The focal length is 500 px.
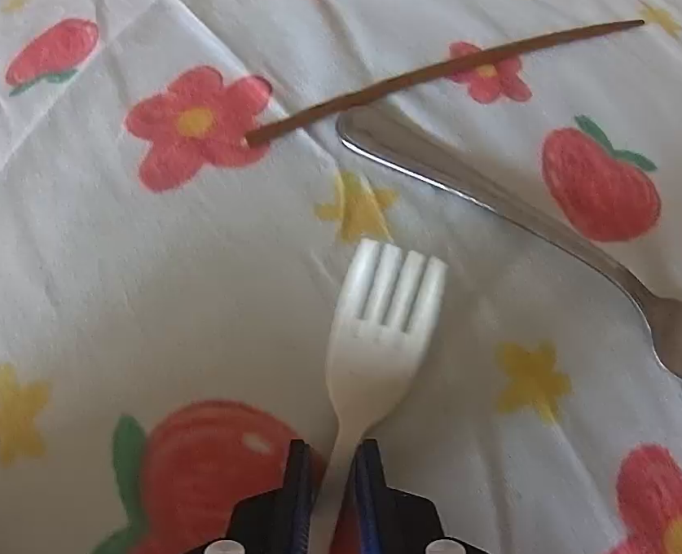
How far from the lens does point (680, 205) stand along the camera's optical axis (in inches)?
6.26

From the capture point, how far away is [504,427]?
5.08 inches

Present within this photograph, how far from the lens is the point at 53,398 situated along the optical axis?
5.16 inches

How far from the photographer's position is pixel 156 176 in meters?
0.160

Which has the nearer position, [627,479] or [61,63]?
[627,479]

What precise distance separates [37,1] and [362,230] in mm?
233

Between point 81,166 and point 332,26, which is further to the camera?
point 332,26

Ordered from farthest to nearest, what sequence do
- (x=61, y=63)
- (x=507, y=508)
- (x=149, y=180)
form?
1. (x=61, y=63)
2. (x=149, y=180)
3. (x=507, y=508)

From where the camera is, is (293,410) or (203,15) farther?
(203,15)

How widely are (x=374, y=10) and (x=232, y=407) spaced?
16.8 centimetres

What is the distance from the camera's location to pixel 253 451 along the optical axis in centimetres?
12.7

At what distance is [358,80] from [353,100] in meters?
0.011

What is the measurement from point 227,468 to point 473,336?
0.078m

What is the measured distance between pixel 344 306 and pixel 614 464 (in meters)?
0.093

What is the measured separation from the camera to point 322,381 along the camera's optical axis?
13.4 centimetres

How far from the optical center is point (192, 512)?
0.120m

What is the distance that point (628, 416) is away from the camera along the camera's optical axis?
0.425 feet

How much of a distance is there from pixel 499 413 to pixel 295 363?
0.058 m

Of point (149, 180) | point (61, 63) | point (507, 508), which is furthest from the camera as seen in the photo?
point (61, 63)

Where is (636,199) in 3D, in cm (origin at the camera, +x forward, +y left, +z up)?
(15.9, -10.7, 3.1)

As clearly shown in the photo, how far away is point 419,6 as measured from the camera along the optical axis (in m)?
0.195

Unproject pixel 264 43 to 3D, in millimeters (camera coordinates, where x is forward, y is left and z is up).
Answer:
(185, 30, 94)

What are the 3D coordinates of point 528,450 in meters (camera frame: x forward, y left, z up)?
(0.127, -0.053, -0.047)
